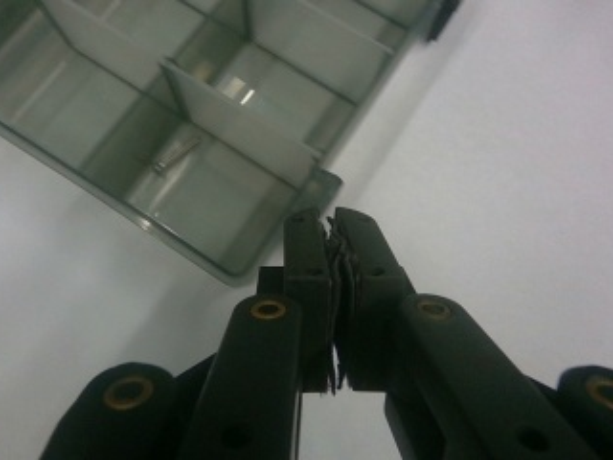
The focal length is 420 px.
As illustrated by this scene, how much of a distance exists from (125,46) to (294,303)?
0.432ft

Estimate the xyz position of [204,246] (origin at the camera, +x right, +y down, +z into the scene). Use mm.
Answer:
(-42, 7, 170)

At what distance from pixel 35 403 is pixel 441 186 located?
7.31 inches

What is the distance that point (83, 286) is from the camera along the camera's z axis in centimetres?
16.2

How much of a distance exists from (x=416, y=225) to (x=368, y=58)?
71 millimetres

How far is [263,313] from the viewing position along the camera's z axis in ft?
0.228

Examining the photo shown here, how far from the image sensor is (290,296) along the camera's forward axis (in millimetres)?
76

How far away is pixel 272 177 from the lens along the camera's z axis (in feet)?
0.585

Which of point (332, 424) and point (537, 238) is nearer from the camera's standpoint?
point (332, 424)

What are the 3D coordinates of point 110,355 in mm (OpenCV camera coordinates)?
(-76, 49, 158)

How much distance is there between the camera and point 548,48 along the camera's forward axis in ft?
0.675

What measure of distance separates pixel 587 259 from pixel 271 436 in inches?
7.34

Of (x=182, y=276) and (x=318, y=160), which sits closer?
(x=318, y=160)

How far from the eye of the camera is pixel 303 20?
0.160 metres

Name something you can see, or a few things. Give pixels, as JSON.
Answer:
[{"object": "open box", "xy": [64, 152]}]

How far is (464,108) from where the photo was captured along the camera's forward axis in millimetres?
194

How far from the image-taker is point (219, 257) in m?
0.169
